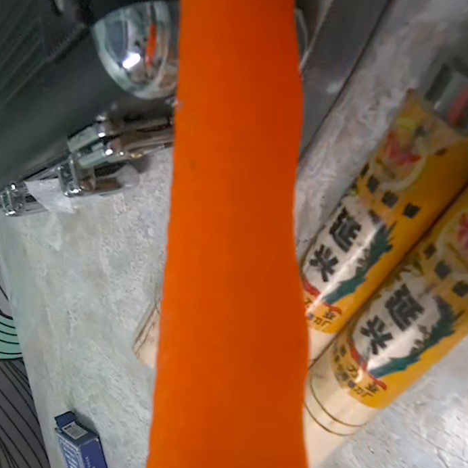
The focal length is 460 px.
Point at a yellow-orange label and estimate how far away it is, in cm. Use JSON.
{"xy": [423, 164], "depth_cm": 10.0}
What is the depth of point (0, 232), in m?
0.463
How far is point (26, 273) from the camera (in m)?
0.435
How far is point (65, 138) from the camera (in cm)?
16.3
